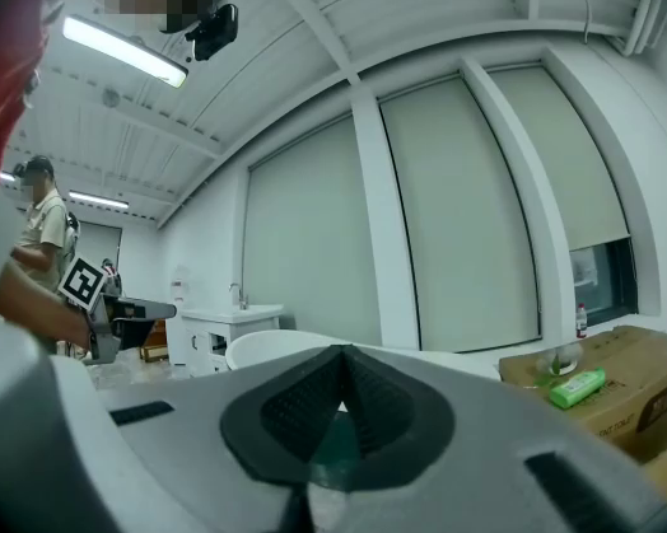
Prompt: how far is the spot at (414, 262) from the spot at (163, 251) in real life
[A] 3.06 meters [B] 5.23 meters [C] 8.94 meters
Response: [B] 5.23 meters

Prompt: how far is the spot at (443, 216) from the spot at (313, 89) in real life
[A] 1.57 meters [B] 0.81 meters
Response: [A] 1.57 meters

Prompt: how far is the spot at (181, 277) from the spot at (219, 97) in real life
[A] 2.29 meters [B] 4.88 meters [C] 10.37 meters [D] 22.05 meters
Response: [A] 2.29 meters

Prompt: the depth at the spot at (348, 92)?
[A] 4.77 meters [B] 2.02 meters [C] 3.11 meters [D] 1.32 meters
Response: [D] 1.32 meters

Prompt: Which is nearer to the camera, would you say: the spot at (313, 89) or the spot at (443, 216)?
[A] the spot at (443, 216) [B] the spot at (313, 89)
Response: [A] the spot at (443, 216)

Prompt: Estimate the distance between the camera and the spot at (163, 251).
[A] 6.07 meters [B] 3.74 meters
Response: [B] 3.74 meters

